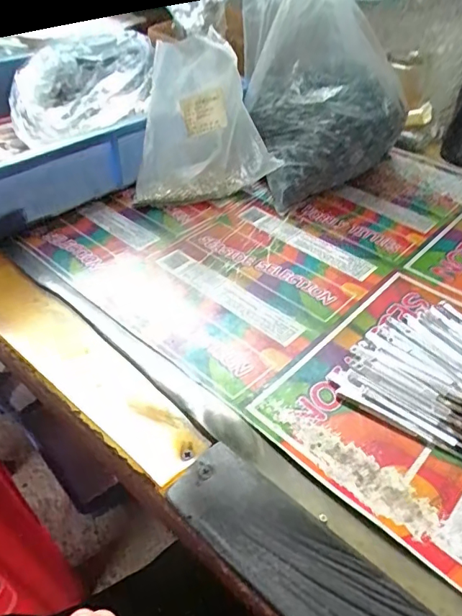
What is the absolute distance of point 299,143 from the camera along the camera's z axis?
517 mm

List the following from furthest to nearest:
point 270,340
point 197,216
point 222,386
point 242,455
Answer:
point 197,216 → point 270,340 → point 222,386 → point 242,455

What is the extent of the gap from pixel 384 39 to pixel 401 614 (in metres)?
0.680

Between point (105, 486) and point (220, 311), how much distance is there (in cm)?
59.8

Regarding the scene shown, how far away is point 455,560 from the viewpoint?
0.878 ft

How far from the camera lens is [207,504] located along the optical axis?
11.04 inches

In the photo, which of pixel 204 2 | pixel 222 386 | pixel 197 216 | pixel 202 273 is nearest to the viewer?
pixel 222 386

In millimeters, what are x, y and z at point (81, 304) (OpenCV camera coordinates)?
(-126, -3, 413)

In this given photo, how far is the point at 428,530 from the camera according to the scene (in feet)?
0.918

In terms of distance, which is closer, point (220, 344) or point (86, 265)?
point (220, 344)

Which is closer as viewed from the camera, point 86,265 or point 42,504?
point 86,265

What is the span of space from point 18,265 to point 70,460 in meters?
0.553

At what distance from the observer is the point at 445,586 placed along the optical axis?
10.25 inches

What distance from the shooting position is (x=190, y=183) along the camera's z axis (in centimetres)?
52.1

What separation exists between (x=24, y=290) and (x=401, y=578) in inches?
13.58

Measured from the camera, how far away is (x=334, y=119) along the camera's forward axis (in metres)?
0.500

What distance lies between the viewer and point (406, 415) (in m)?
0.332

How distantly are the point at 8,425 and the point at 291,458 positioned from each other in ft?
3.046

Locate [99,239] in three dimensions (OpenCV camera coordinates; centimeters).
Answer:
(-12.9, -6.7, 47.9)

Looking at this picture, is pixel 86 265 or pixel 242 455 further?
pixel 86 265

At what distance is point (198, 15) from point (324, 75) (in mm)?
196

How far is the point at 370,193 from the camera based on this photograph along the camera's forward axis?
559mm

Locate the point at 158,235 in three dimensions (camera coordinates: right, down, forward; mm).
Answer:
(-72, -72, 485)
